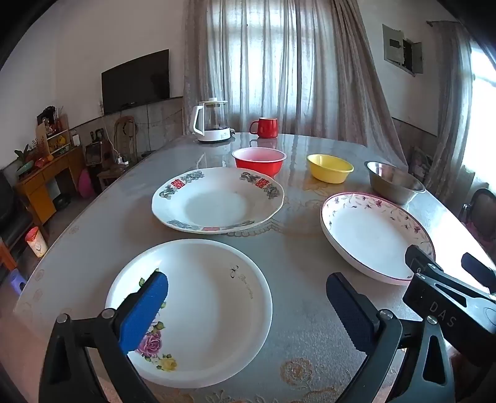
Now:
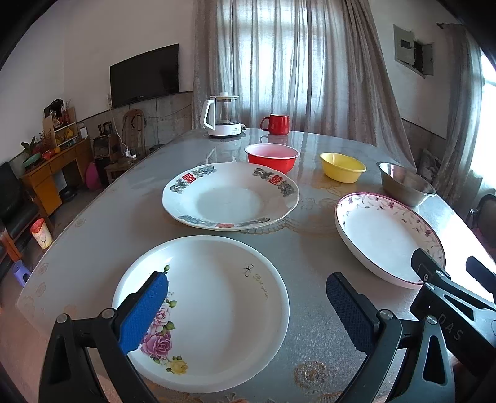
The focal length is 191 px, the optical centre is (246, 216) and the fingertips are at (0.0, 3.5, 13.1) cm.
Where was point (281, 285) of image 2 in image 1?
[264, 285]
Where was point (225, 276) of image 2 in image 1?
[212, 278]
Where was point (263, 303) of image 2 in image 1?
[247, 302]
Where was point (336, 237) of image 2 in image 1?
[321, 237]
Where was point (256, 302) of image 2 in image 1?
[241, 301]
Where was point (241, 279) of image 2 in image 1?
[226, 280]
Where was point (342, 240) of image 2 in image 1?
[327, 239]
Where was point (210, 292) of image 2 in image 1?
[198, 293]
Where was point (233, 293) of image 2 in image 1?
[220, 293]
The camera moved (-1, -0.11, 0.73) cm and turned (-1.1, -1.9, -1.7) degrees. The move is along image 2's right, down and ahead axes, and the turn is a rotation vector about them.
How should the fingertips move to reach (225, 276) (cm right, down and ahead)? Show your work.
Same point in image 1: (212, 278)
Lens distortion: small
With the camera's turn undone = (212, 278) rotated by (1.1, 1.9, 1.7) degrees = (217, 273)
Disparity in x = 217 − 225 = -8 px, too small to triangulate
Depth ≈ 17.5 cm
Right of the camera ≈ -2.0 cm
Down from the camera ≈ 5.8 cm
From the fingertips = (right, down, depth) − fingertips = (-2.0, 5.8, 17.5) − (0.0, 3.5, 13.1) = (-2.0, 2.3, 4.4) cm
Between the fingers? no
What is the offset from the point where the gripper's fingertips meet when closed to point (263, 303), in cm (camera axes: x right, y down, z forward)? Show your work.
Same point in image 1: (247, 302)
Lens distortion: too large to triangulate
Depth ≈ 14.8 cm
Right of the camera ≈ 1.4 cm
Down from the camera ≈ 7.3 cm
From the fingertips = (right, down, depth) − fingertips = (1.4, 7.3, 14.8) − (0.0, 3.5, 13.1) = (1.4, 3.8, 1.7) cm
Between the fingers? no
